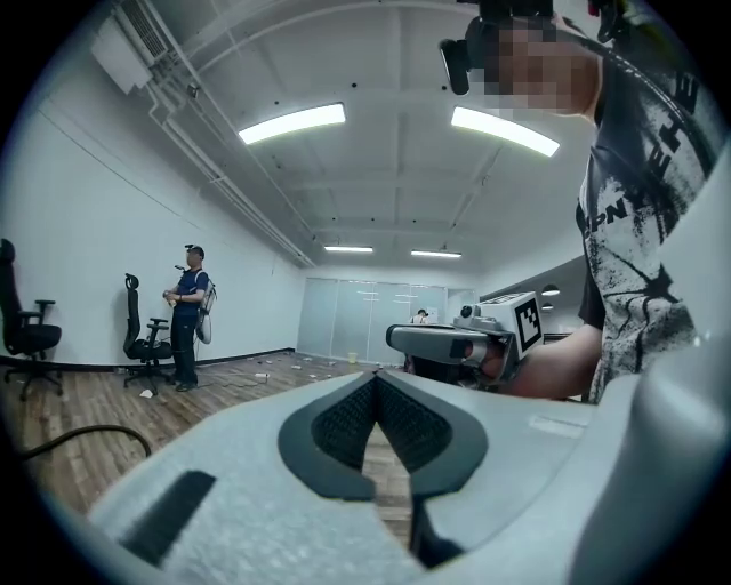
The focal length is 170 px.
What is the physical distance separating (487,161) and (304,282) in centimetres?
547.3

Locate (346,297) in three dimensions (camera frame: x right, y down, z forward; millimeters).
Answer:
(-710, 206, 5074)

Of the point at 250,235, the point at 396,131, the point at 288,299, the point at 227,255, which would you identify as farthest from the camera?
the point at 288,299

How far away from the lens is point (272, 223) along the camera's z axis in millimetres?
2981

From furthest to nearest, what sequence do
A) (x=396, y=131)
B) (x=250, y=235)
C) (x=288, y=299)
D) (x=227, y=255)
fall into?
(x=288, y=299), (x=250, y=235), (x=227, y=255), (x=396, y=131)

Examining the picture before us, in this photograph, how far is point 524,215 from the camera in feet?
9.030

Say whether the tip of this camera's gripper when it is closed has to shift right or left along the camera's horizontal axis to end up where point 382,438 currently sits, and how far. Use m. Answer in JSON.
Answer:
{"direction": "right", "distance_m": 0.100}

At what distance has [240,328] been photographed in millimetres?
2980

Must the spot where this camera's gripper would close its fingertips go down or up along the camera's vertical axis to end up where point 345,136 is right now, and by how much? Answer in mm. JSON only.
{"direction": "up", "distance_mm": 2388}

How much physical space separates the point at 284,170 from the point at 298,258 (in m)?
2.399

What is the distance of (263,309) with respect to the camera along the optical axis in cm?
365.9

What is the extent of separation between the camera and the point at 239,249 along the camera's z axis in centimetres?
285.6

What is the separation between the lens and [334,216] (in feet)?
13.786

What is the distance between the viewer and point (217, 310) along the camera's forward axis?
8.049 ft

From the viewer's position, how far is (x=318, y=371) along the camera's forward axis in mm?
3261

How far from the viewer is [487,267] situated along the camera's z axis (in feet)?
14.358

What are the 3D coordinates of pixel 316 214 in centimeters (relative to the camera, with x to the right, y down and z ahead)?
(-137.9, -196.4, 413.4)

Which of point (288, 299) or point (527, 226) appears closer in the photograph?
point (527, 226)

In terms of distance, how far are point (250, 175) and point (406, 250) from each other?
4.375m

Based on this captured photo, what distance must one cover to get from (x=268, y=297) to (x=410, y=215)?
3942mm

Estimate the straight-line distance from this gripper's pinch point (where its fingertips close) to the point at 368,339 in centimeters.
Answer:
481.0

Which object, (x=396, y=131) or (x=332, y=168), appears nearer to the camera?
(x=396, y=131)

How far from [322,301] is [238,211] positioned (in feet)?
10.614

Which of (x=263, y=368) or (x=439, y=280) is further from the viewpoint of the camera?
(x=439, y=280)

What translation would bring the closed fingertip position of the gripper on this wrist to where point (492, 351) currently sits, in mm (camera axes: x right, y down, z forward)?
(121, 11, 46)

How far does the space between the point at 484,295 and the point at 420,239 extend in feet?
8.024

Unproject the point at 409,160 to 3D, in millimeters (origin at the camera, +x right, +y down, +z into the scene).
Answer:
(650, -2191, 2480)
